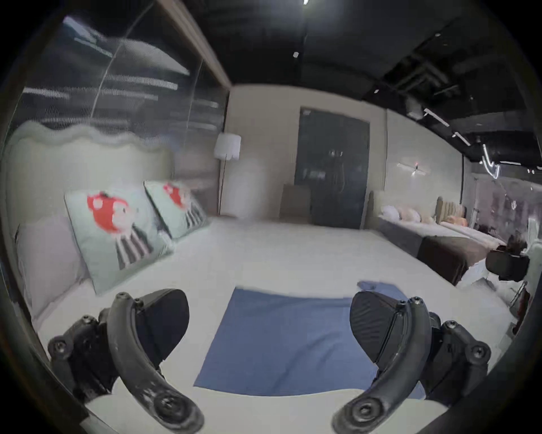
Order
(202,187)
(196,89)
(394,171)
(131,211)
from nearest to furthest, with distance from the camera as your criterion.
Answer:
(131,211) → (196,89) → (202,187) → (394,171)

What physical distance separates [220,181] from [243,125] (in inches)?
43.82

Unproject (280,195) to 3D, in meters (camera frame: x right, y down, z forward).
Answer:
(0.158, -0.372, 2.851)

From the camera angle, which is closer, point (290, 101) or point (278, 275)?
point (278, 275)

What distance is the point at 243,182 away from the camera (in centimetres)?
278.8

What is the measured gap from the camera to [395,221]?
2108mm

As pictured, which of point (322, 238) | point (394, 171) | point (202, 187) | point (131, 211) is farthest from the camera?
point (394, 171)

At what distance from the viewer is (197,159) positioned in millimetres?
1919

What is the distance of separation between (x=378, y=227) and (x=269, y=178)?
216.4 cm

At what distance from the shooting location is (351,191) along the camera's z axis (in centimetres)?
281.3

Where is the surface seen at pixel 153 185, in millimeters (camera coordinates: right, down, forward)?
(-721, -193, 800)

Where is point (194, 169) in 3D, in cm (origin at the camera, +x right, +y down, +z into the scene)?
(-101.0, -62.8, 190.5)

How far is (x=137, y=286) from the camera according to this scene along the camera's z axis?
1.241 ft

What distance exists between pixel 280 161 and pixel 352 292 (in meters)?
2.571

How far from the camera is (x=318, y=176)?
2.777 metres

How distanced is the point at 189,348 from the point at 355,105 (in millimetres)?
3813

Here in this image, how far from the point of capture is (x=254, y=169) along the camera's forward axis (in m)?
2.753

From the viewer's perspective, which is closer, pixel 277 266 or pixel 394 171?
pixel 277 266

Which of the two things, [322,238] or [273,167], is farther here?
[273,167]

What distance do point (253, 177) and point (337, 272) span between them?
2418 millimetres

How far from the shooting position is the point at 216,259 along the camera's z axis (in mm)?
664

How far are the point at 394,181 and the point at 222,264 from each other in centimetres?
358.6

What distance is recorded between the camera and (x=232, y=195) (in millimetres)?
2822
